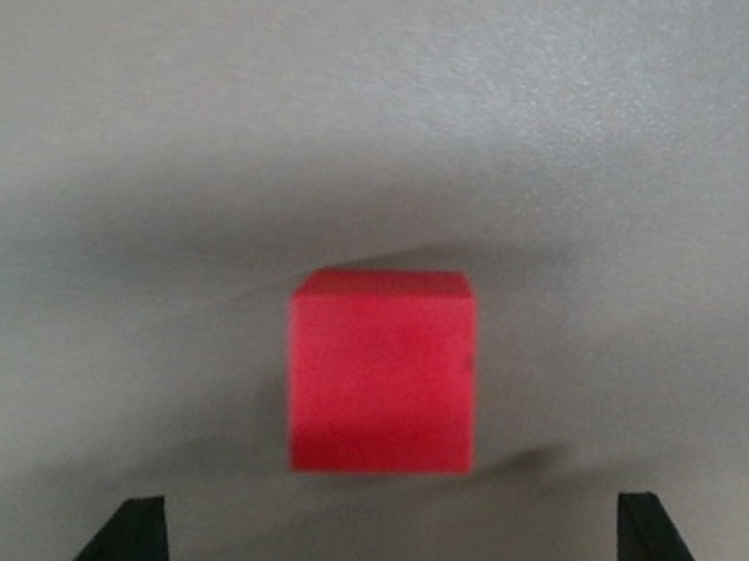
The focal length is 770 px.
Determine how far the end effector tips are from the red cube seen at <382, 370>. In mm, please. 36 mm
